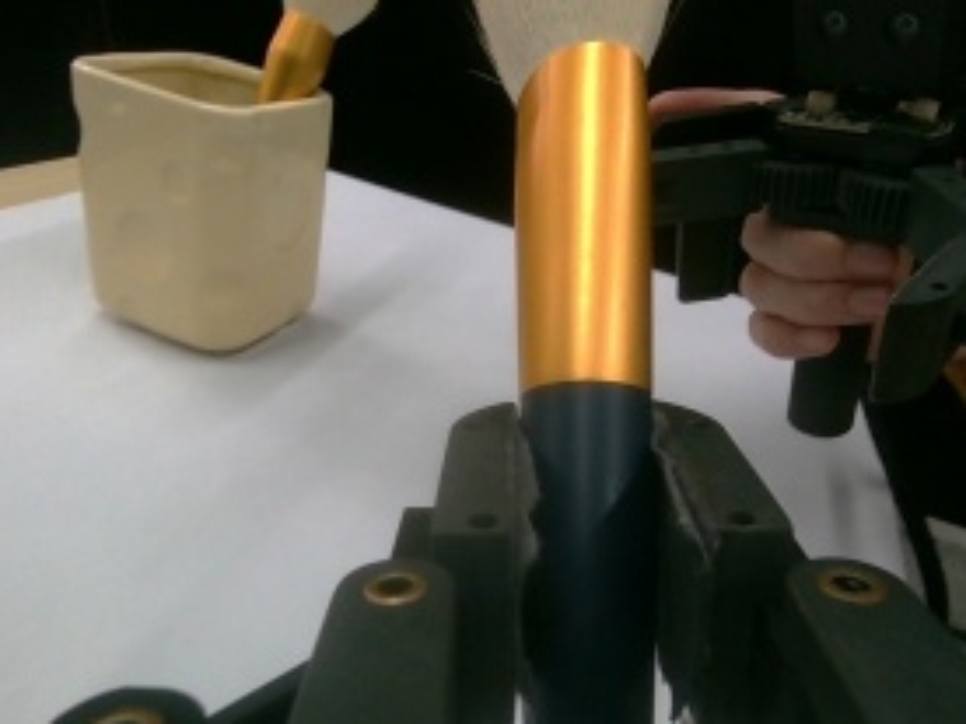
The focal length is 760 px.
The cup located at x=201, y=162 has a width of 0.10 meters.
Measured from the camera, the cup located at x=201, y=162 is 0.29 meters away.
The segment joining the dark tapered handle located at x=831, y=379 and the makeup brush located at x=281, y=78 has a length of 0.25 meters.
